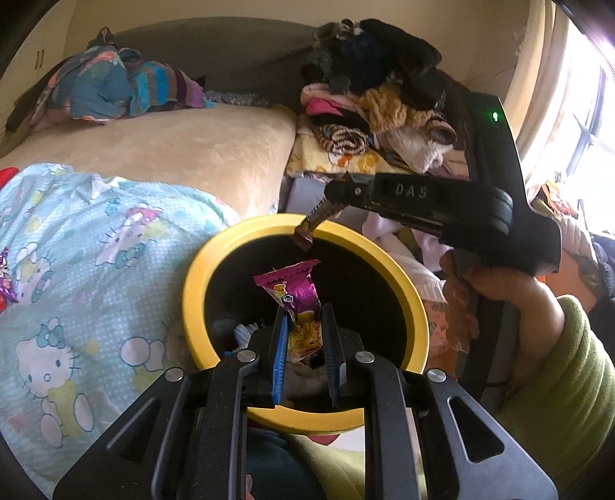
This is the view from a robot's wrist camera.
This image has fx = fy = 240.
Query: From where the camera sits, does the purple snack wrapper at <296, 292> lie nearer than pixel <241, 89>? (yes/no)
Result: yes
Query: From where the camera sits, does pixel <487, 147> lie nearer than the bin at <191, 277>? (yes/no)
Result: yes
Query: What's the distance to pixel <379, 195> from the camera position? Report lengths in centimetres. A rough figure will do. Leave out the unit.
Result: 11
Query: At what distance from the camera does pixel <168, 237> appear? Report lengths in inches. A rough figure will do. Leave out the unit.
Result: 10
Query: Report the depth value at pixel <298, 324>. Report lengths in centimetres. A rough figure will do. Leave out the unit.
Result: 12
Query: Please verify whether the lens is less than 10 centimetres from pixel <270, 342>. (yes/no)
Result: yes
